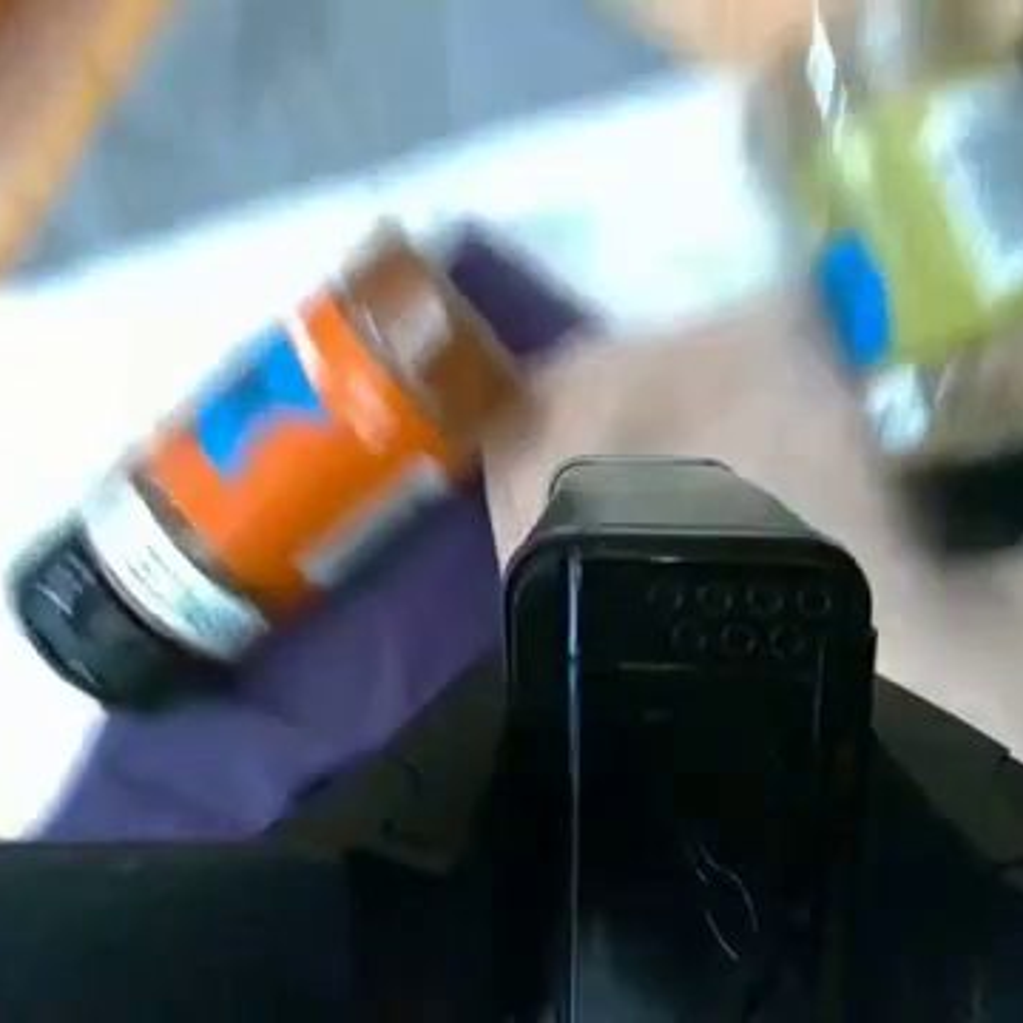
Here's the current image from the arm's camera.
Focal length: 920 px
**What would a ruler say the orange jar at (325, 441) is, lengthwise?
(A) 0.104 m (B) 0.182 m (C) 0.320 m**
A

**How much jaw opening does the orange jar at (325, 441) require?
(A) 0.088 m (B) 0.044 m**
B

